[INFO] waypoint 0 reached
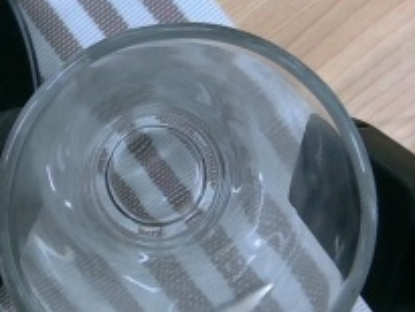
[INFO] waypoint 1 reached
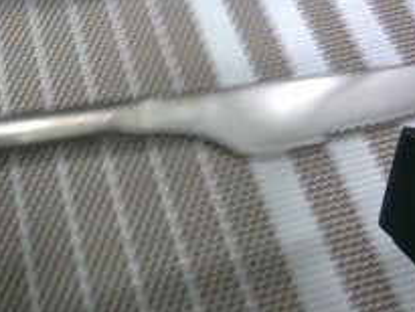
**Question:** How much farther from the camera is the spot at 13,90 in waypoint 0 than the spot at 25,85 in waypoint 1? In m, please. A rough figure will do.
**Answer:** 0.05 m

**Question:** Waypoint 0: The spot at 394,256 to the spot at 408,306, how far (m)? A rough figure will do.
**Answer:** 0.01 m

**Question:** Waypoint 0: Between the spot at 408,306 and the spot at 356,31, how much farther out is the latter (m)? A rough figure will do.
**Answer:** 0.12 m

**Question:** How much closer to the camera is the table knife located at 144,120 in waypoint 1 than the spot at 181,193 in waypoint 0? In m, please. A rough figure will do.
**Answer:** 0.06 m

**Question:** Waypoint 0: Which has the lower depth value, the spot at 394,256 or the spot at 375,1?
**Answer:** the spot at 394,256

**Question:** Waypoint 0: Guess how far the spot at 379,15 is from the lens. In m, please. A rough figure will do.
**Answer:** 0.20 m

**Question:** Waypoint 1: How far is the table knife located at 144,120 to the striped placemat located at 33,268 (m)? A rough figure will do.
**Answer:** 0.05 m

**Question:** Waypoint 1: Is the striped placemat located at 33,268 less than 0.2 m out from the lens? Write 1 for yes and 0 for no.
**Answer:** 1

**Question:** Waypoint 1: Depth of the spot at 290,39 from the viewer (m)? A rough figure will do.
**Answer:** 0.14 m

